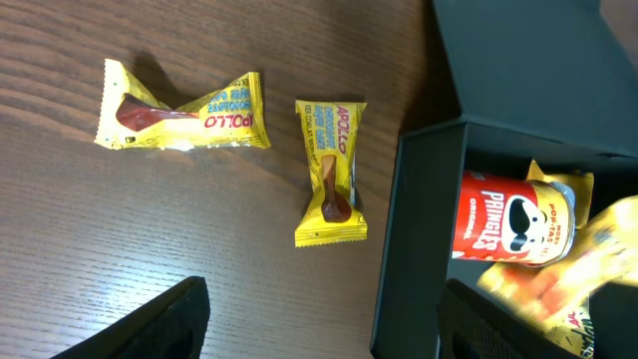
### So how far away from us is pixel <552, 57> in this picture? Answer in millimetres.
About 253mm from the camera.

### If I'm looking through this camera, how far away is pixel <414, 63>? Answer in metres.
Close to 0.276m.

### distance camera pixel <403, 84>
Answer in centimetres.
I'd estimate 27.3cm.

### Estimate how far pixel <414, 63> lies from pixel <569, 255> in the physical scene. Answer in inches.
Around 7.5in, point to point.

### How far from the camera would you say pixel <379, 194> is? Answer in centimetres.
About 26.8cm from the camera.

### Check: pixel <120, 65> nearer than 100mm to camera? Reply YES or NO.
NO.

